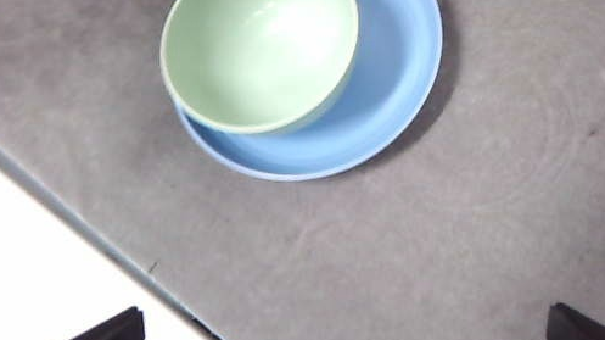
If a printed copy of the photo were rotated by 180 degrees twice, where would the blue plate at <399, 45> be, right or left?
right
To hold on to the part of the blue plate at <399, 45> with a single half-width crop, which side should I cut away, left or right?
left
